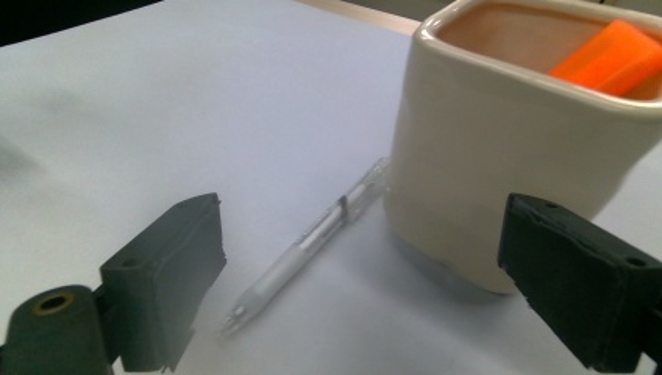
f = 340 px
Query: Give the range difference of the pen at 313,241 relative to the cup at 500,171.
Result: Roughly 6.6 centimetres
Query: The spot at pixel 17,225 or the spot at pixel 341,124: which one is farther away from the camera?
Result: The spot at pixel 341,124
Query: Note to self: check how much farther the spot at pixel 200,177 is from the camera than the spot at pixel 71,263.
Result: Roughly 4.5 centimetres
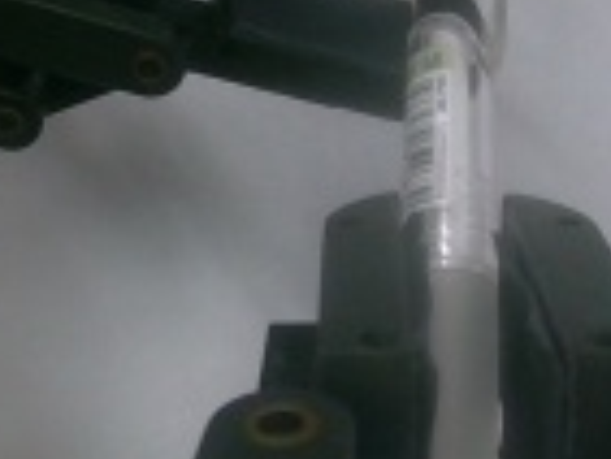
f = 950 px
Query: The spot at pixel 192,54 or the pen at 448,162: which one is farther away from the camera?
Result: The spot at pixel 192,54
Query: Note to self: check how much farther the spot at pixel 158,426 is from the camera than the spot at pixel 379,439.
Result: Roughly 9.2 centimetres
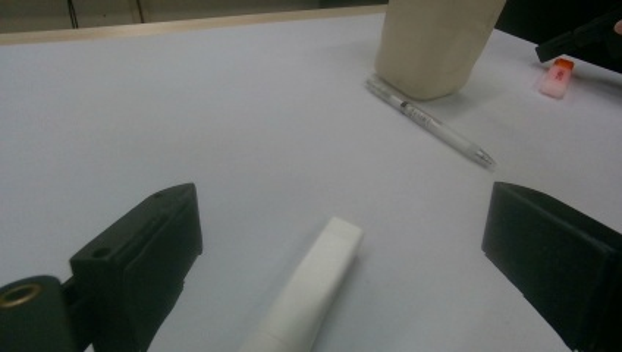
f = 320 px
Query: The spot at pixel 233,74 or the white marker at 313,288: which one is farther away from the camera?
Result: The spot at pixel 233,74
